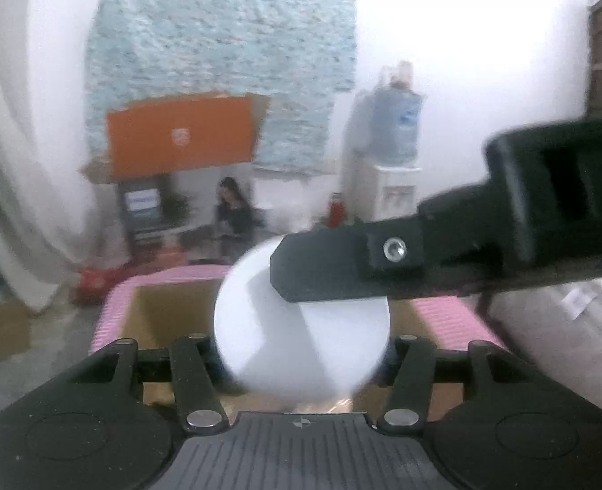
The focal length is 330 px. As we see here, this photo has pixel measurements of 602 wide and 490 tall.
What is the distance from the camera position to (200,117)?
0.87 meters

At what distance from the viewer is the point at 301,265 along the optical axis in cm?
8.6

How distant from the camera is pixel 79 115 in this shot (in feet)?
3.93

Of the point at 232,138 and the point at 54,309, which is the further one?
the point at 54,309

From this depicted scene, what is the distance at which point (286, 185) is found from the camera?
1.73 metres

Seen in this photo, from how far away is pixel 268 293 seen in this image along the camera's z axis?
100 mm

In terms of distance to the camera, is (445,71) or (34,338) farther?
(445,71)

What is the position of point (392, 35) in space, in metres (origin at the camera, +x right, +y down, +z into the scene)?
(0.474, -1.086, 1.446)

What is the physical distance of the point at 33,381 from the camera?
2.509 ft

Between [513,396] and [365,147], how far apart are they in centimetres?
174.4

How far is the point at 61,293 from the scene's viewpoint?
108.1 cm

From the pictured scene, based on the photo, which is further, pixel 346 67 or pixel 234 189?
pixel 346 67

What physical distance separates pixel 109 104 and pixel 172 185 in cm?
81.5

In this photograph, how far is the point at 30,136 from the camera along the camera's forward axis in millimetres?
813

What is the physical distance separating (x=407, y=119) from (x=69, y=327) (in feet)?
5.60

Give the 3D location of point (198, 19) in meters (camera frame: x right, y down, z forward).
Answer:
(-0.471, -1.034, 1.227)

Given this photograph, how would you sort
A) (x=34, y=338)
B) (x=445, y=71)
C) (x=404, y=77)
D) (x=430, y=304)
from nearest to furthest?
(x=430, y=304) → (x=34, y=338) → (x=404, y=77) → (x=445, y=71)

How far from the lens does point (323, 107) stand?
5.173 feet

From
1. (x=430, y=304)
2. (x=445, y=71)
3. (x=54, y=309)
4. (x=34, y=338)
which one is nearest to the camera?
(x=430, y=304)

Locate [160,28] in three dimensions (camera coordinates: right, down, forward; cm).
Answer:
(-64.8, -99.4, 120.2)

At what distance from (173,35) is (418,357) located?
163.8 centimetres

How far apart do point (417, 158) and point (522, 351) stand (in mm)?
1198

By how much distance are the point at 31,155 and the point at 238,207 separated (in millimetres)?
764
